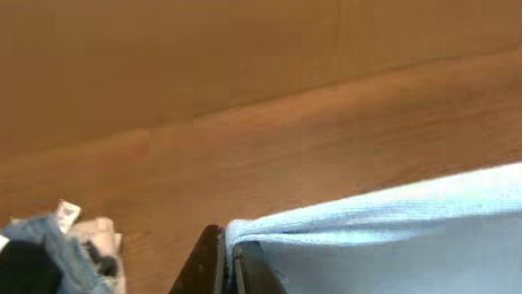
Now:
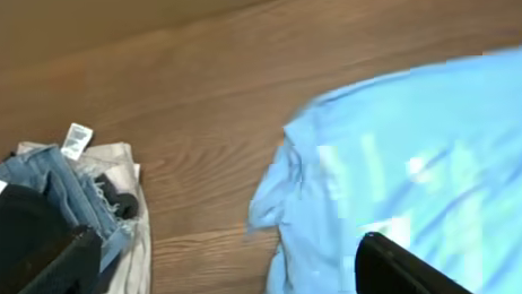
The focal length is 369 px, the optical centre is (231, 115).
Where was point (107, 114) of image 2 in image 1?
[95, 196]
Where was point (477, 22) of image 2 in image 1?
[387, 122]
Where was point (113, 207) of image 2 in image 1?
[97, 265]
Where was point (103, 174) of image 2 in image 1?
[89, 240]
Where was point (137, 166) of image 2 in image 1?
[118, 236]
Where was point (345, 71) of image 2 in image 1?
[292, 159]
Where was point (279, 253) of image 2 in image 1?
out of view
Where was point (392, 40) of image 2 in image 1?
[326, 135]
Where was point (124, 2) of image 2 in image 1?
[118, 105]
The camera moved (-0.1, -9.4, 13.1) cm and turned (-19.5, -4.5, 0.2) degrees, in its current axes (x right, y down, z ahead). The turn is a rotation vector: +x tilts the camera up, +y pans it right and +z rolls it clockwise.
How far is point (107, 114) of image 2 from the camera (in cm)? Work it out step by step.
Match in image 1: (95, 196)
Lens distortion: small
Corrected for the turn = (95, 196) rotated by (19.5, 4.5, -0.2) degrees = (129, 69)
Parallax in y = 69 - 114 = -45 px
Pixels from centre = 69 - 115 = -46 px
Depth = (focal length * move down - pixels from centre * move ahead) / parallax = (369 * (-9.4) - (-46) * 13.1) / (-45) = (-3468.6 - (-602.6)) / (-45) = -2866 / (-45) = 63.7 cm
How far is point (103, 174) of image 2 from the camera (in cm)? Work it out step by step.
Match in image 1: (89, 240)
Lens distortion: small
Corrected for the turn = (89, 240) rotated by (19.5, 4.5, -0.2) degrees = (128, 109)
Parallax in y = 109 - 174 = -65 px
Pixels from centre = 109 - 115 = -6 px
Depth = (focal length * move down - pixels from centre * move ahead) / parallax = (369 * (-9.4) - (-6) * 13.1) / (-65) = (-3468.6 - (-78.6)) / (-65) = -3390 / (-65) = 52.2 cm
